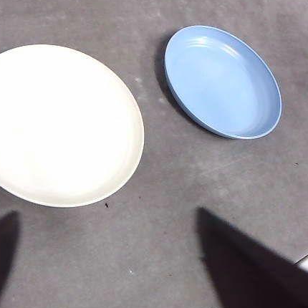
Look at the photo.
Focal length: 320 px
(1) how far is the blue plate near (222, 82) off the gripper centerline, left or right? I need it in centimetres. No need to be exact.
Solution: 18 centimetres to the right
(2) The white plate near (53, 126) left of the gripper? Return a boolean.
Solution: true
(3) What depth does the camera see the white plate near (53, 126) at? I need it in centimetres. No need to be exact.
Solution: 38 centimetres
